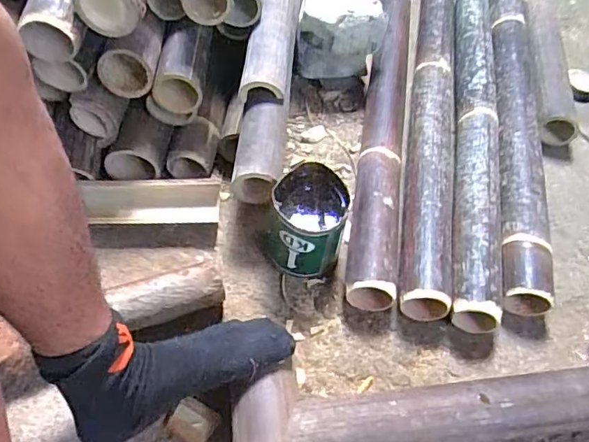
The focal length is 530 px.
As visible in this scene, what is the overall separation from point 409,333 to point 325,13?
52.5 cm

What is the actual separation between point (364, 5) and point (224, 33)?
0.227 meters

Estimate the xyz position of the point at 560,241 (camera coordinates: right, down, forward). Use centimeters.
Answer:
(38.3, 3.0, 75.0)

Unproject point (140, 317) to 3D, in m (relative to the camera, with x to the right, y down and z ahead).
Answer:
(-0.178, 0.111, 0.616)

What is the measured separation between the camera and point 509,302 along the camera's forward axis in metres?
0.680

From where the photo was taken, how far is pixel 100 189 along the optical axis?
2.372 ft

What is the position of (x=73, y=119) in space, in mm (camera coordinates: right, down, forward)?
(-295, -135, 713)

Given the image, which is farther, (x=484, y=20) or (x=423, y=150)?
(x=484, y=20)

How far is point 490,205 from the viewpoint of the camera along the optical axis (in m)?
0.700

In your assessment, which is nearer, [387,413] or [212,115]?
[387,413]

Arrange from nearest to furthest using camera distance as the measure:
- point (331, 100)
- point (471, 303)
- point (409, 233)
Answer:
point (471, 303) → point (409, 233) → point (331, 100)

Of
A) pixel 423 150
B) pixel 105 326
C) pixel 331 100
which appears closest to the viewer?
pixel 105 326

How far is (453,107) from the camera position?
0.824 meters

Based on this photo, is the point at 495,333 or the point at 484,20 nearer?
the point at 495,333

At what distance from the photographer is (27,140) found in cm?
37.1

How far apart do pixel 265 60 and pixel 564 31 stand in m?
0.683

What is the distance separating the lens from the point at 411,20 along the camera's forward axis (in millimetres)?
1043

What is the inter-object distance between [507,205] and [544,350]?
0.199 metres

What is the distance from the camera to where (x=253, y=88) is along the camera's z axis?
72.3 centimetres

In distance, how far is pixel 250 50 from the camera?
0.765 meters

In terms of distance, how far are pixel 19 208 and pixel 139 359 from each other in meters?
0.208

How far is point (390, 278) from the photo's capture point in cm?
64.9

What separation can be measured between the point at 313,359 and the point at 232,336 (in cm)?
12.7
